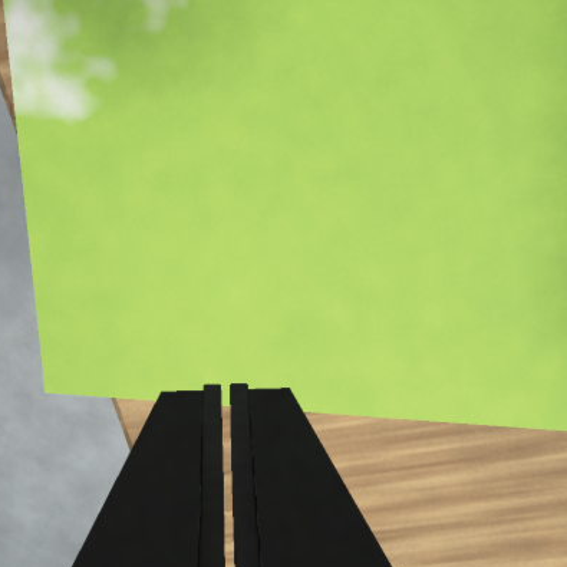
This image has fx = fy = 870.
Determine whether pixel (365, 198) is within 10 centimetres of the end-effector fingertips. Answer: Yep
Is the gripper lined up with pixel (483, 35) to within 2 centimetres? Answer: Nope
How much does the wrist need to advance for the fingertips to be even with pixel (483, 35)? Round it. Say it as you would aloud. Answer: Six centimetres
